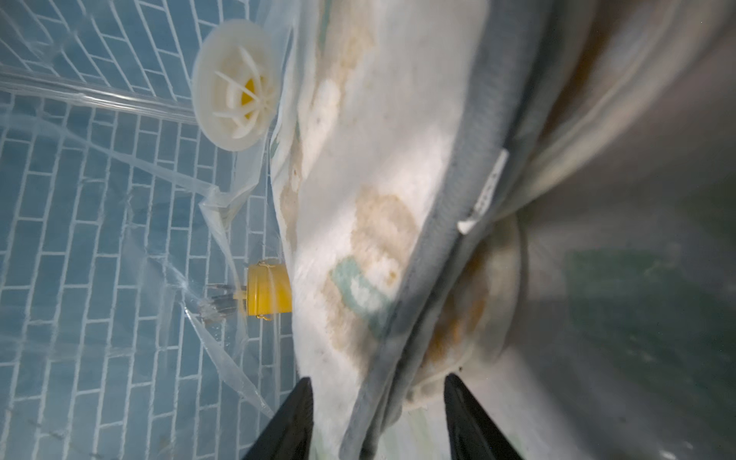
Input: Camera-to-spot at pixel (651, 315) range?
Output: ~68 mm.
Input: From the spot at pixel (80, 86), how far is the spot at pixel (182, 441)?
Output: ~739 mm.
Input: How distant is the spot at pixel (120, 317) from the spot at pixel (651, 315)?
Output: ~768 mm.
